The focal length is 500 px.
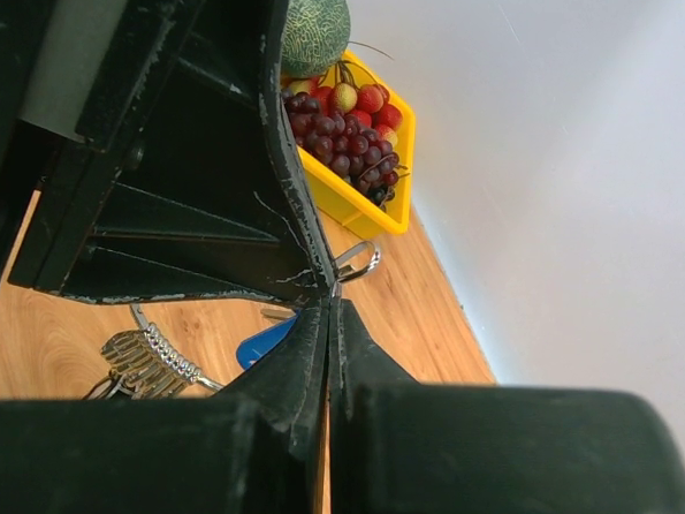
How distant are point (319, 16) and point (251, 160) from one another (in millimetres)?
502

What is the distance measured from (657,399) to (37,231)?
2.436 feet

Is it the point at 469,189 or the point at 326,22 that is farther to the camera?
the point at 469,189

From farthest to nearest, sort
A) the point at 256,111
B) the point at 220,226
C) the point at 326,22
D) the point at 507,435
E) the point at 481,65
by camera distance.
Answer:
1. the point at 481,65
2. the point at 326,22
3. the point at 220,226
4. the point at 256,111
5. the point at 507,435

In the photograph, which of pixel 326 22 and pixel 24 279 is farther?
pixel 326 22

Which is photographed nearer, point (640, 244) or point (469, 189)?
point (640, 244)

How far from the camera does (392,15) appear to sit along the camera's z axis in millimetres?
756

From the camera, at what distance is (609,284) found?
0.650 meters

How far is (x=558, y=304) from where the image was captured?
69.3 cm

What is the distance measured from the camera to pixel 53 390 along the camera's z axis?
0.342m

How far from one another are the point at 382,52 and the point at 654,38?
36.7 cm

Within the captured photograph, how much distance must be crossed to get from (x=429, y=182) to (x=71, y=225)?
2.346 feet

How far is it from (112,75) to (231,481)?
2.13 inches

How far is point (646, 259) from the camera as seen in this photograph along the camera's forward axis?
619 mm

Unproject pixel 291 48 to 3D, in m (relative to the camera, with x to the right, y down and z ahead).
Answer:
(-0.058, -0.237, 0.557)

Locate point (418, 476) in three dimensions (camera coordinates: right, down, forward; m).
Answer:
(0.005, 0.014, 0.031)

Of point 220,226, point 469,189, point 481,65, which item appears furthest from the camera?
point 469,189

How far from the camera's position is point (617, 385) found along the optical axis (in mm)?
667

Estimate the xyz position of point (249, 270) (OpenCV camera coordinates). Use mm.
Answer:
(-26, 4, 136)

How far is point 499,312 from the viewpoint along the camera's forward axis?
0.746 meters

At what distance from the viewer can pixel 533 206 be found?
2.255 ft

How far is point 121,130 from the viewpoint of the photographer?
7.8cm
